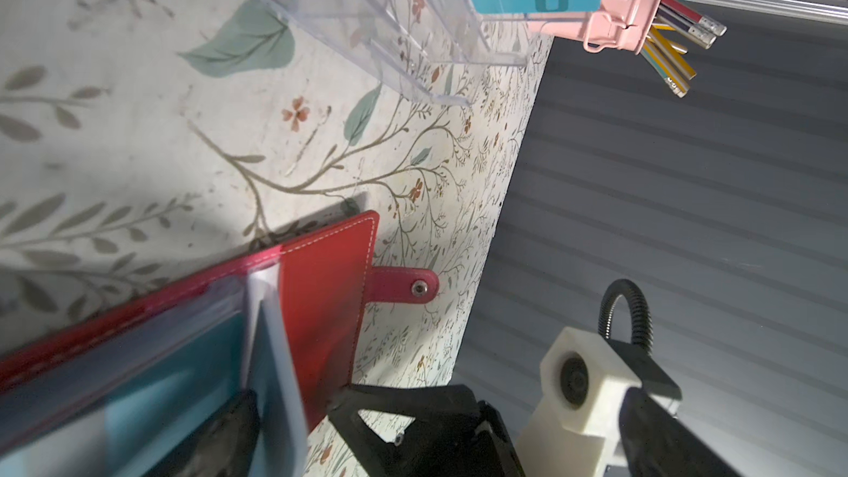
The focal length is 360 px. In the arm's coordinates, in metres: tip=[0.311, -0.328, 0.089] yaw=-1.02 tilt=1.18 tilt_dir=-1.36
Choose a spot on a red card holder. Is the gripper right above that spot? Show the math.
Red card holder: at (330, 280)
Where the gripper would land: (275, 333)
Gap right in the picture: about 0.037 m
Gap up in the picture: about -0.032 m (measured in the arm's xy plane; from this camera angle, the point appears above the landing spot)
Picture right, in the arm's axes = (cos(yaw), sin(yaw)) = (cos(-1.02), sin(-1.02)) = (0.523, -0.852)
Picture up, in the arm's axes = (-sin(yaw), cos(yaw)) = (0.852, 0.523)
Move = gap right * picture right + gap up * picture up = 0.037 * (0.523, -0.852) + (-0.032) * (0.852, 0.523) = (-0.008, -0.048) m
New position = tip + move = (0.311, -0.328) + (-0.008, -0.048) = (0.303, -0.376) m
Distance to move = sqrt((-0.008)^2 + (-0.048)^2) = 0.049 m
Lined up (within 0.02 m)? 0.049 >= 0.02, so no
